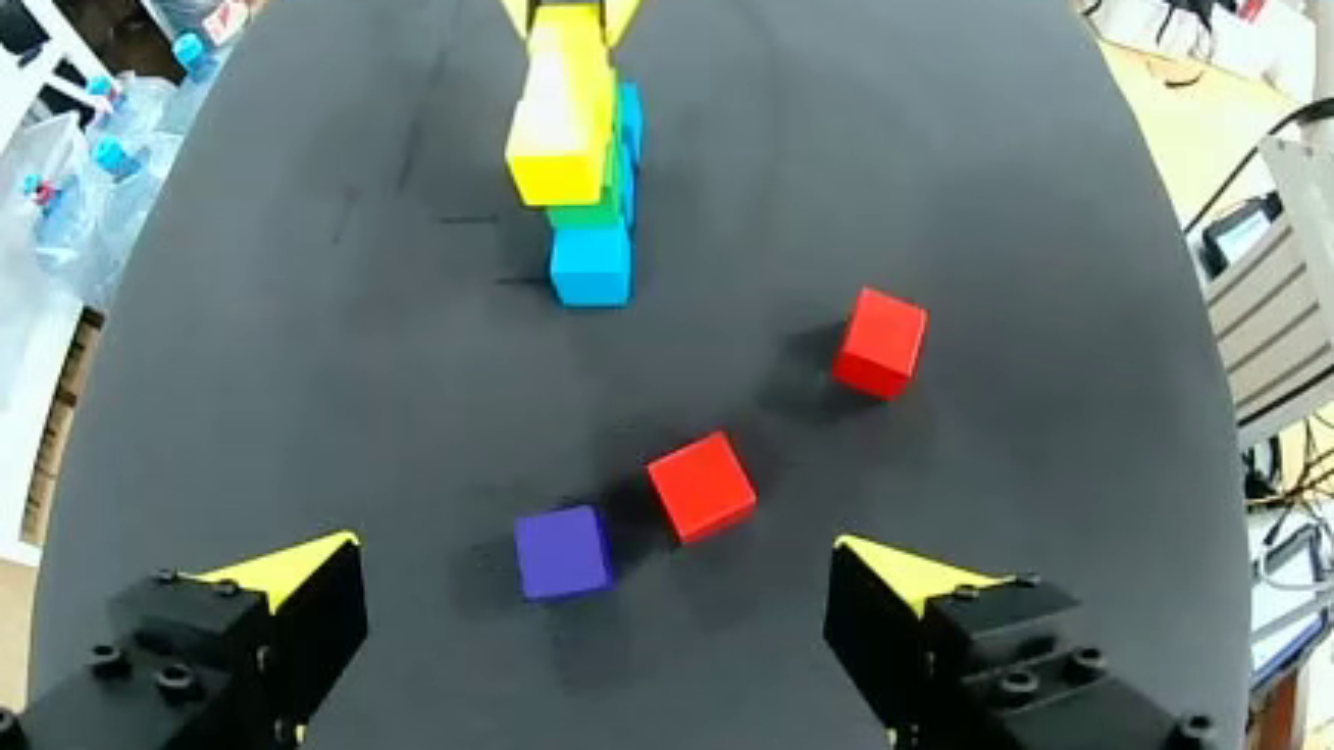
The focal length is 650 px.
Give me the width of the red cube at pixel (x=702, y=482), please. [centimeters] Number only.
3.0
